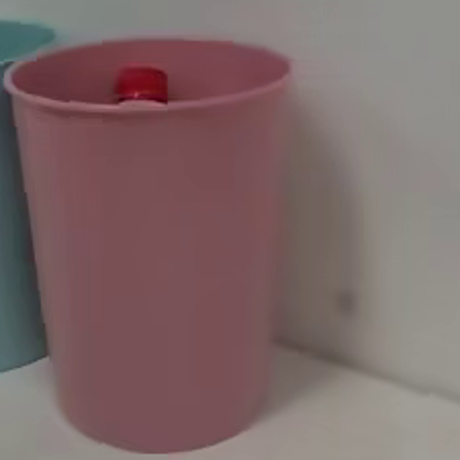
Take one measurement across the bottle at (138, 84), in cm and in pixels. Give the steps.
Actual size ≈ 3.3 cm
Opposite edges: (115, 84), (166, 84)
Apparent size = 166 - 115 = 51 px
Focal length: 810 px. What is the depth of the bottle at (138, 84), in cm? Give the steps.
Depth = focal length · actual size / apparent size = 810 · 3.3 / 51 = 52.4 cm
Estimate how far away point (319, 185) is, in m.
0.53
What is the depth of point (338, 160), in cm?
51.0
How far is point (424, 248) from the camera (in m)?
0.50
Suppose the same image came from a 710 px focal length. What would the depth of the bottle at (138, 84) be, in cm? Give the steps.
Depth = focal length · actual size / apparent size = 710 · 3.3 / 51 = 45.9 cm
